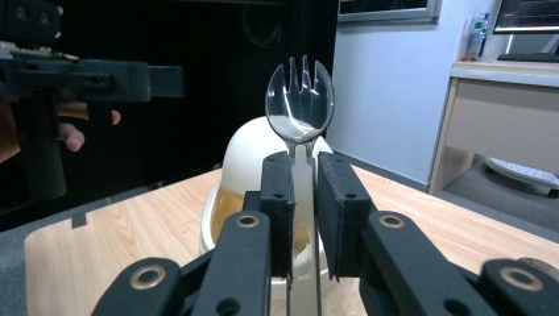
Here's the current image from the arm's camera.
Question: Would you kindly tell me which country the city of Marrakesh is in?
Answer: Morocco

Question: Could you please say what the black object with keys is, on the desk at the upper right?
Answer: It appears to be a computer keyboard.

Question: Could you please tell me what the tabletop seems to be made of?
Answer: Light-coloured wood or wood laminate

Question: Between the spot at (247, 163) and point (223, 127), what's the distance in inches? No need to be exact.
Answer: 57 inches.

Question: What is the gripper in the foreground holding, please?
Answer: A clear plastic spork

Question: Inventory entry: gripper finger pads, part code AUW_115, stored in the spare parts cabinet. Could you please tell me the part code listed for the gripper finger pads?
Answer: The part code listed for the gripper finger pads is AUW_115.

